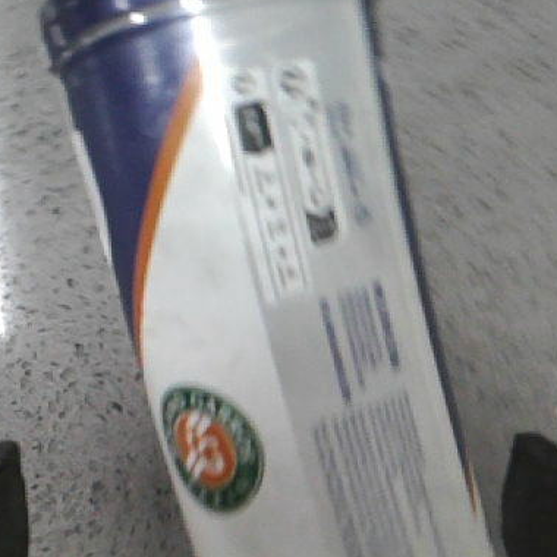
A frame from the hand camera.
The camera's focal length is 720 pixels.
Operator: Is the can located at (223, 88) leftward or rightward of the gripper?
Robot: left
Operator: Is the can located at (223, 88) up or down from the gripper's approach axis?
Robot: up
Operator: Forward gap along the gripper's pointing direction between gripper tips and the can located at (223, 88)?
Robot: ~4.1 centimeters
